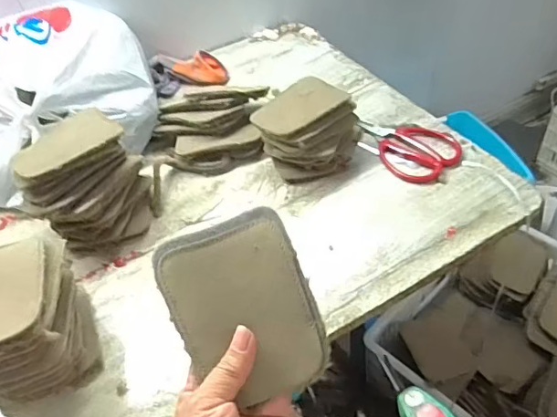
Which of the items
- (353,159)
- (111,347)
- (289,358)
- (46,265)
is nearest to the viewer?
(289,358)

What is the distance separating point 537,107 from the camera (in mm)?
1600

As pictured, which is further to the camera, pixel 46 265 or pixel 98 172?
pixel 98 172

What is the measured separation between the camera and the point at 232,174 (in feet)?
2.348

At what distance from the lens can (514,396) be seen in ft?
2.794

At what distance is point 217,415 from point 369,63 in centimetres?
116.8

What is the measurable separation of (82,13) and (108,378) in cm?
51.5

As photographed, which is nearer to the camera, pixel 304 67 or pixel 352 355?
pixel 304 67

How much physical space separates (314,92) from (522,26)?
122.4 centimetres

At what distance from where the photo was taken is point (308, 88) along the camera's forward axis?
2.288 feet

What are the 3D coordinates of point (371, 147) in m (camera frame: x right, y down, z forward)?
(0.128, -0.084, 0.714)

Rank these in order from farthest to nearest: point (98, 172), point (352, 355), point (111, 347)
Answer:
point (352, 355)
point (98, 172)
point (111, 347)

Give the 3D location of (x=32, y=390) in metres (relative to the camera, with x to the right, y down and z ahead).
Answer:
(-0.217, 0.161, 0.466)

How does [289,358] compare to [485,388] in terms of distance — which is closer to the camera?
[289,358]

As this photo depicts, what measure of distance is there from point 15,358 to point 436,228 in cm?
43.7

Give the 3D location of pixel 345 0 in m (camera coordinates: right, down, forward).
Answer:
(0.161, -0.497, 1.257)

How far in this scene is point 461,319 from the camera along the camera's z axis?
3.197ft

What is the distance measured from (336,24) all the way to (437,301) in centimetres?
69.9

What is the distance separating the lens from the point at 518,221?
1.903 ft

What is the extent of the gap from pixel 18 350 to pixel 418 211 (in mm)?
434

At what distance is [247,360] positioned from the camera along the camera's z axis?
32.4cm

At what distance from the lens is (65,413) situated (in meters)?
0.481

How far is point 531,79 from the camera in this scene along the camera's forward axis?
1.652 metres
